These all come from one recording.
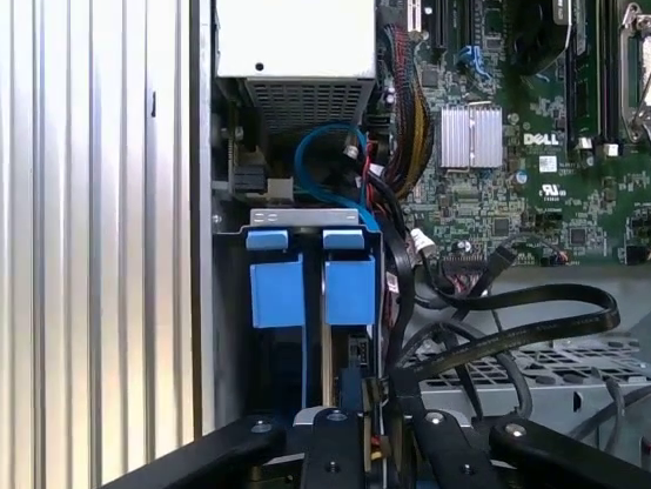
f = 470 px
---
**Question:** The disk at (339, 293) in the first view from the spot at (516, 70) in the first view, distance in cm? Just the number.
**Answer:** 23.8

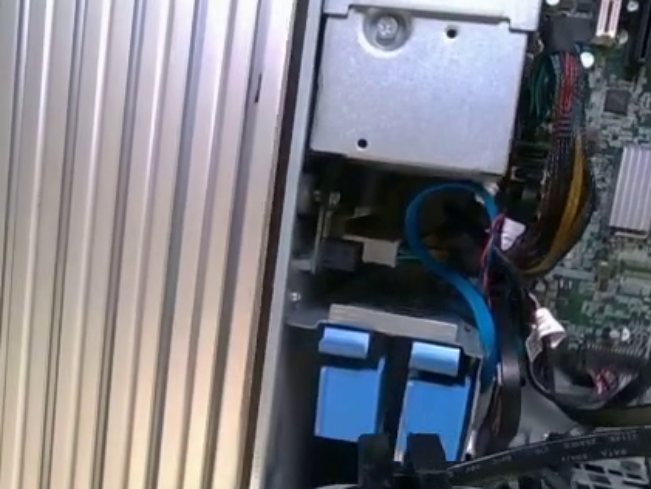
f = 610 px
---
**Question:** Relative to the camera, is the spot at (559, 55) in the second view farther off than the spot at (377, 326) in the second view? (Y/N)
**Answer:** Y

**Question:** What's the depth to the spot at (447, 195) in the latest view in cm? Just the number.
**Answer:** 27.0

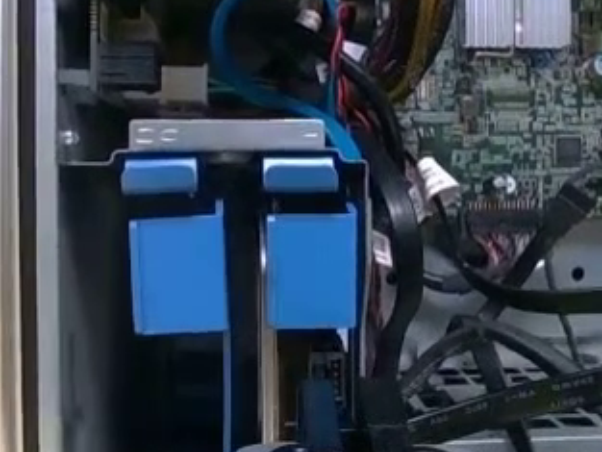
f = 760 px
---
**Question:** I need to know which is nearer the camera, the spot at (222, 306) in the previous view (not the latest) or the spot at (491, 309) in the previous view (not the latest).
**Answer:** spot at (491, 309) in the previous view (not the latest)

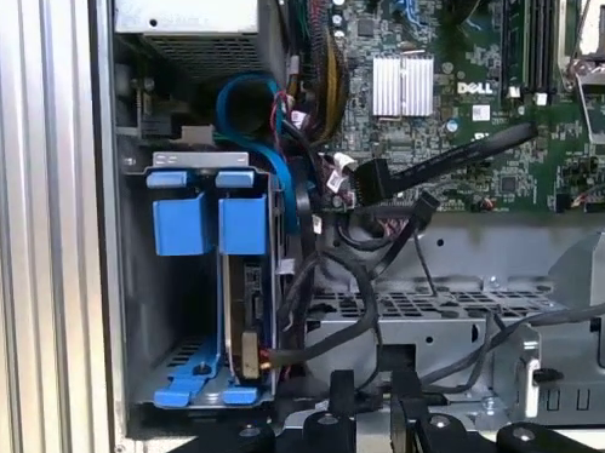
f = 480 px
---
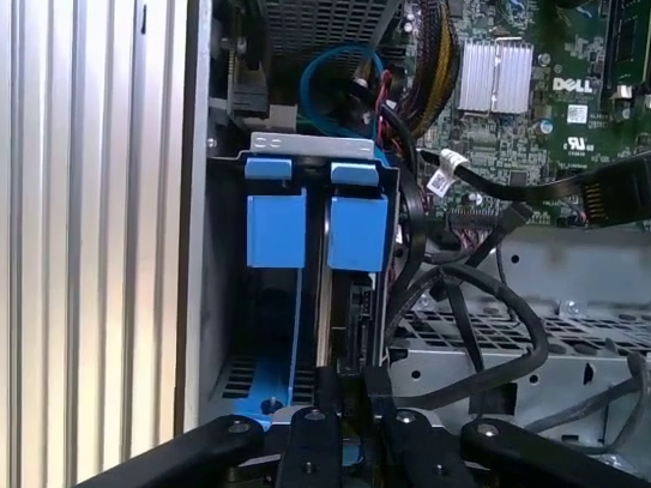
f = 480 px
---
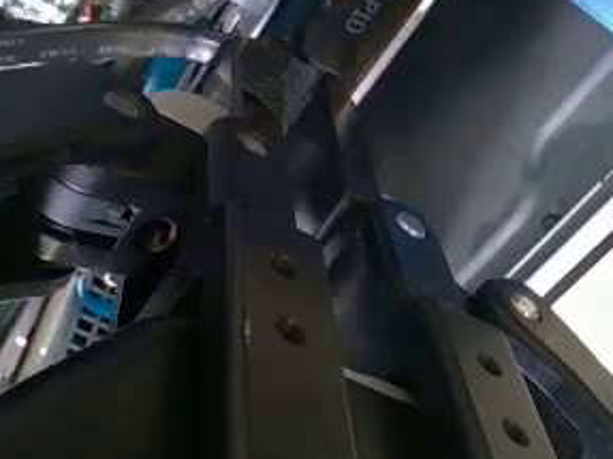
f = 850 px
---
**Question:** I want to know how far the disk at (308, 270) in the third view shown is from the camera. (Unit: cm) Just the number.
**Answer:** 17.3

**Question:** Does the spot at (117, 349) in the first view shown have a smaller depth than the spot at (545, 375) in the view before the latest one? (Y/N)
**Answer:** N

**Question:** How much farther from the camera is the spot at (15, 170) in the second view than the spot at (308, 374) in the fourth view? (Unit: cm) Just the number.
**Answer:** 13.3

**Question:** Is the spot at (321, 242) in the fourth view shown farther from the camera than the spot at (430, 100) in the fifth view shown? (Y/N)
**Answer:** Y

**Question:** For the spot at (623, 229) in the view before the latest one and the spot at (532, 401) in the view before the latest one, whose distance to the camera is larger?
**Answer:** spot at (623, 229) in the view before the latest one

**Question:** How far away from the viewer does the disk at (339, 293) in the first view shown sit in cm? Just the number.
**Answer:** 18.9

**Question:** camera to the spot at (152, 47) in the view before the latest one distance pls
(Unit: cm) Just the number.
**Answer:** 30.9

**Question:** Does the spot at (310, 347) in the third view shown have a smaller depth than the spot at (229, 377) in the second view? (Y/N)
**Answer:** Y

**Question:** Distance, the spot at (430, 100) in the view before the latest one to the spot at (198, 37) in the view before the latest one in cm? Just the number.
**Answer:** 12.8

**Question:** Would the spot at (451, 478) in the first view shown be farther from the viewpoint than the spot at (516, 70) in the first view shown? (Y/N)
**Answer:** N

